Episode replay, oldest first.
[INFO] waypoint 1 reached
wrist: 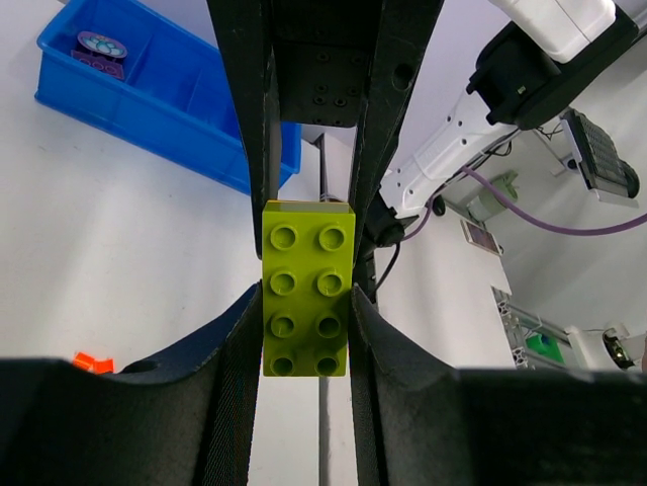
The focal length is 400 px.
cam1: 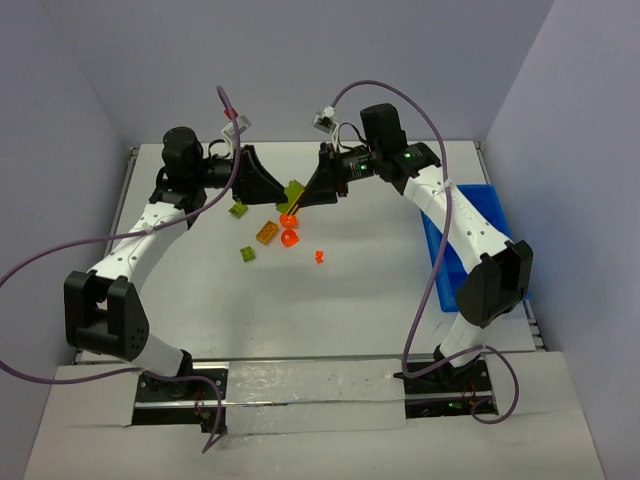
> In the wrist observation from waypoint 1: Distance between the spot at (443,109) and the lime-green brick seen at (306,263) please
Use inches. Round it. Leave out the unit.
31
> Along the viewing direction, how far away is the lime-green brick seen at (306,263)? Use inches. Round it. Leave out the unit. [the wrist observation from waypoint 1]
5
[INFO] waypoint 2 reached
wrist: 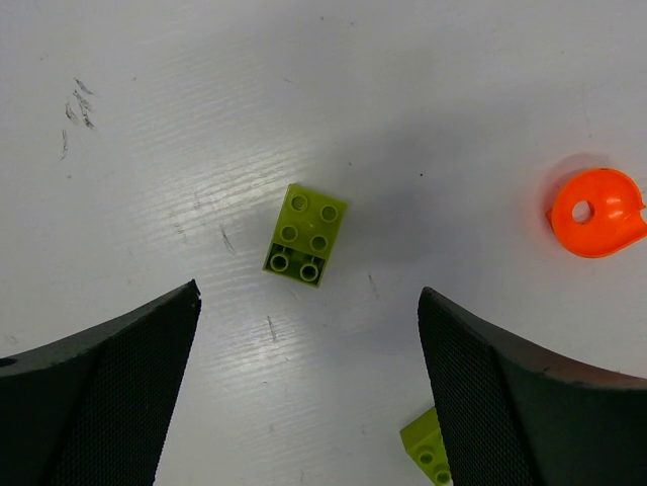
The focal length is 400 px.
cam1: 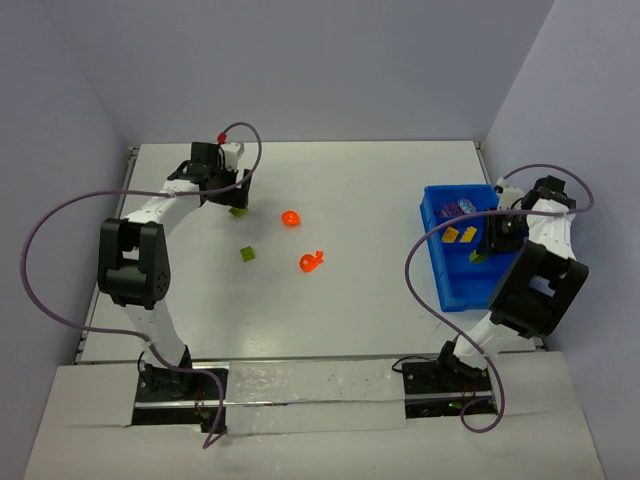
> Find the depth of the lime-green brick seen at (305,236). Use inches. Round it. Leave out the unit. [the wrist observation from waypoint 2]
8
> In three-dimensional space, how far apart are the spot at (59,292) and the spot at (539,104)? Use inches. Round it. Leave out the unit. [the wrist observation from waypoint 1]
21
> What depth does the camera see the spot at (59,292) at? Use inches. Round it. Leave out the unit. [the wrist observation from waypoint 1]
15
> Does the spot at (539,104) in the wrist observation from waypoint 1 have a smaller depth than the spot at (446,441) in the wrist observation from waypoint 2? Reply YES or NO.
NO
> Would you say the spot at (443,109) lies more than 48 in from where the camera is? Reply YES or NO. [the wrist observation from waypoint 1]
NO
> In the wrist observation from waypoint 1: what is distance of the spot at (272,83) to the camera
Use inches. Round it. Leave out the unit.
6
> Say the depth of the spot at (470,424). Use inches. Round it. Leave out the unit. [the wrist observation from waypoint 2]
4
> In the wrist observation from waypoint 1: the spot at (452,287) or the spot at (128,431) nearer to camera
spot at (128,431)
